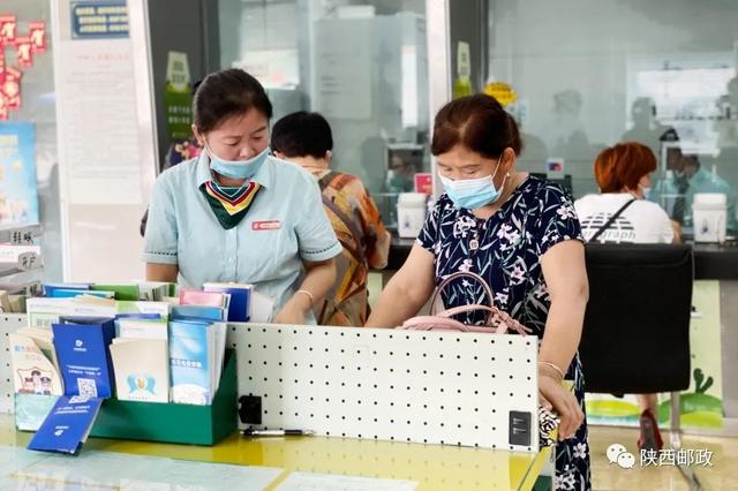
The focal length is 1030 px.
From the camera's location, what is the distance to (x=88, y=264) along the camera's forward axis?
17.9ft

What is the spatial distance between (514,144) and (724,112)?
3707 mm

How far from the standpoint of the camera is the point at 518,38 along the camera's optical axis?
6293 mm

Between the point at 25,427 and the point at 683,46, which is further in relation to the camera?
the point at 683,46

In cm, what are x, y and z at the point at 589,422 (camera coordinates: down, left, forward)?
(88, -110, 515)

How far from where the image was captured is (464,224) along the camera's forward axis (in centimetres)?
260

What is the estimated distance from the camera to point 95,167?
5.37 m

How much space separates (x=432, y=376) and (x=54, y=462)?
79 centimetres

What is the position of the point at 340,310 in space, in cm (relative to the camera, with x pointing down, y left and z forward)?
(25, 11, 398)

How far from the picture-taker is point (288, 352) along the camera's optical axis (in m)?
2.23

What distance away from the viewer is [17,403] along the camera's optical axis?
2309mm

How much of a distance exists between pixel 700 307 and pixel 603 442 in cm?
79

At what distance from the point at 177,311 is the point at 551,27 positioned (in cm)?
451

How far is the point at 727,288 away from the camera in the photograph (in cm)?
483

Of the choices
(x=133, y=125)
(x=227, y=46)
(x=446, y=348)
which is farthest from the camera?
(x=227, y=46)

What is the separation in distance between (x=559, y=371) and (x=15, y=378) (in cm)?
122

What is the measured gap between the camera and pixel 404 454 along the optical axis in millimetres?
2092

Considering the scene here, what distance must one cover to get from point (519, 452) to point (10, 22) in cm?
490

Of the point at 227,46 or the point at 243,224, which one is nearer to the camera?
the point at 243,224

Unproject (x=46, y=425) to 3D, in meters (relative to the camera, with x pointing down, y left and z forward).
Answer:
(0.38, 0.68, 2.20)

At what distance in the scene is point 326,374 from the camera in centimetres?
220

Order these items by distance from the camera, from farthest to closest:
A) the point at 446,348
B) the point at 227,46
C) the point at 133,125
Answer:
the point at 227,46 > the point at 133,125 > the point at 446,348

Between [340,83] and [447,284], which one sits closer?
[447,284]
